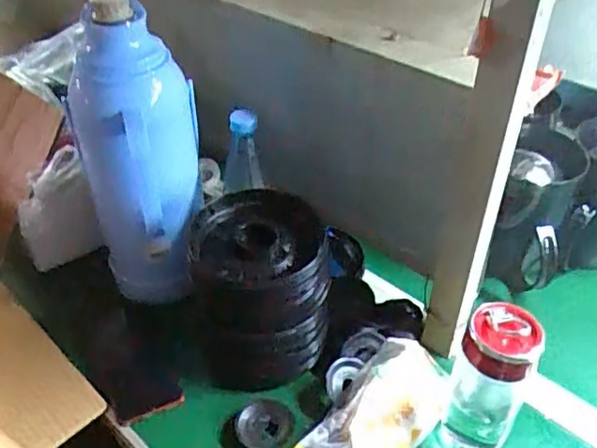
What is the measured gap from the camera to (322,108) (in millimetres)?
807

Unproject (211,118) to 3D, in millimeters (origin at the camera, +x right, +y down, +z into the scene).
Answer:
(-145, -175, 1001)

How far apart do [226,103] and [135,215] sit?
0.33 meters

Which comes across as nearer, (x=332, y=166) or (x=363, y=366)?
(x=363, y=366)

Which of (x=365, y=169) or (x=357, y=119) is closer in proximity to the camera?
(x=357, y=119)

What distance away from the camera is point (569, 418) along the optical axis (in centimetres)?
65.7

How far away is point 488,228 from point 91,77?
1.473ft

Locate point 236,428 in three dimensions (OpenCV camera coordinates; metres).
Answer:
(-0.065, 0.213, 0.631)

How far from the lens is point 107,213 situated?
0.71 m

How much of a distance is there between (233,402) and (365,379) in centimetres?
14.9

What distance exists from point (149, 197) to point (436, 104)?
321mm

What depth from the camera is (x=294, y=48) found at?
25.29 inches

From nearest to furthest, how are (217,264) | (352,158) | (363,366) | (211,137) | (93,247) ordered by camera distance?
(217,264)
(363,366)
(93,247)
(352,158)
(211,137)

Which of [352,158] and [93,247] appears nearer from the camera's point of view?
[93,247]

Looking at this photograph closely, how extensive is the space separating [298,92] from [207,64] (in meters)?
0.18

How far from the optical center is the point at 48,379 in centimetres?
68.1

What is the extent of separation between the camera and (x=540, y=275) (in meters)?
0.81

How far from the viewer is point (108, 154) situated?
63.1 centimetres

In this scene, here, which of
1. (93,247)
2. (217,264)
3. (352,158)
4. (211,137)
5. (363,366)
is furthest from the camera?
(211,137)

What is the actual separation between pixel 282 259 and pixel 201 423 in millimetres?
197

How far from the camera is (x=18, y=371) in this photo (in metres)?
0.69

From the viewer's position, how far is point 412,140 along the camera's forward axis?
758 millimetres

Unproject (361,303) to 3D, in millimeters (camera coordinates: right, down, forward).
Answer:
(82, 103, 784)
